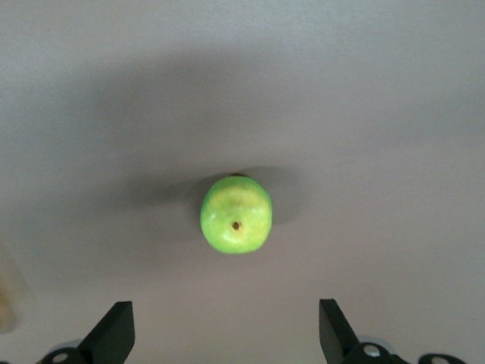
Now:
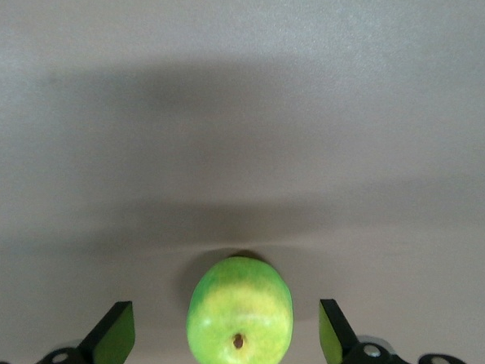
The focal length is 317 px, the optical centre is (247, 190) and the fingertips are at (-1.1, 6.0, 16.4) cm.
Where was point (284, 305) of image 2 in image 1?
[264, 199]
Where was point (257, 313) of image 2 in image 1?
[247, 205]
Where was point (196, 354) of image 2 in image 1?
[208, 237]
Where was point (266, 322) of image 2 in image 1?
[253, 210]
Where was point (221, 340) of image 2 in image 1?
[224, 225]
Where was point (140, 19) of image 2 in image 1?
[144, 14]
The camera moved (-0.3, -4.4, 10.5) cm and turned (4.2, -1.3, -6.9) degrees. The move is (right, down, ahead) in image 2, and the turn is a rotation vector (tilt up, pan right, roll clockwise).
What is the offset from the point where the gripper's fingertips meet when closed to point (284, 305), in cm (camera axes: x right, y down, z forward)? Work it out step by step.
Same point in image 1: (264, 199)
Lens distortion: small
With the camera's turn undone = (264, 199) rotated by (-4.2, 1.3, 6.9) degrees = (269, 225)
Parallax in y = 225 − 305 = -80 px
Pixels from centre = 225 − 190 = 35 px
Depth = (focal length × move down − pixels from centre × move ahead) ÷ parallax = (317 × (-4.4) − 35 × 10.5) ÷ (-80) = (-1394.8 − 367.5) ÷ (-80) = -1762.3 ÷ (-80) = 22.0 cm
Right of the camera = (x − centre x) × depth ÷ focal length = (284 − 247) × 22.0 ÷ 317 = 2.6 cm
Down from the camera = (y − centre y) × depth ÷ focal length = (305 − 190) × 22.0 ÷ 317 = 8.0 cm
Offset = (right, down, depth) − fingertips = (2.6, 8.0, 22.0) − (-1.1, 6.0, 16.4) = (3.7, 2.0, 5.6) cm
Between the fingers? no
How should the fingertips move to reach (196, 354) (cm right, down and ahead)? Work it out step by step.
Same point in image 1: (208, 237)
Lens distortion: small
With the camera's turn undone = (208, 237) rotated by (-4.2, 1.3, 6.9) degrees = (208, 256)
Parallax in y = 256 − 354 = -98 px
Pixels from centre = 256 − 190 = 66 px
Depth = (focal length × move down − pixels from centre × move ahead) ÷ parallax = (317 × (-4.4) − 66 × 10.5) ÷ (-98) = (-1394.8 − 693) ÷ (-98) = -2087.8 ÷ (-98) = 21.3 cm
Right of the camera ≈ -3.5 cm
Down from the camera ≈ 11.2 cm
Offset = (right, down, depth) − fingertips = (-3.5, 11.2, 21.3) − (-1.1, 6.0, 16.4) = (-2.4, 5.2, 4.9) cm
Between the fingers? no
